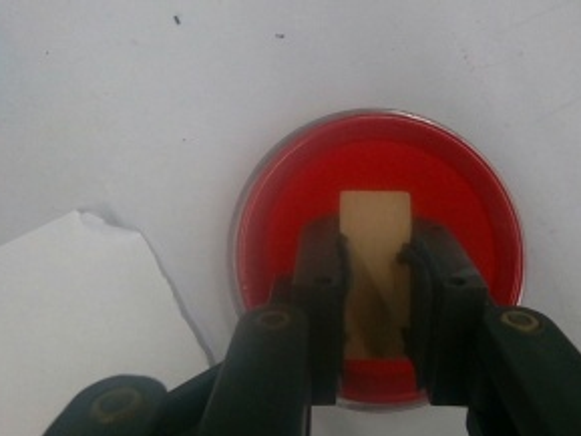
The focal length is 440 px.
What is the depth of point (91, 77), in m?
0.126
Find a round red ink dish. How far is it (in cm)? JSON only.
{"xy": [362, 149], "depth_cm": 11.9}
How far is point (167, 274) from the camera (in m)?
0.122
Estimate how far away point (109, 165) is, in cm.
12.4
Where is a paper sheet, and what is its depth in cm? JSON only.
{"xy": [49, 316], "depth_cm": 11.7}
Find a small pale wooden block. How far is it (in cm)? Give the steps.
Pixel: (374, 215)
Endpoints: (375, 191), (375, 356)
Size in pixels = 356 - 191 = 165 px
Physical size: about 3.5 cm
Distance = focal length * physical size / size in pixels = 440 * 3.5 / 165 = 9.3 cm
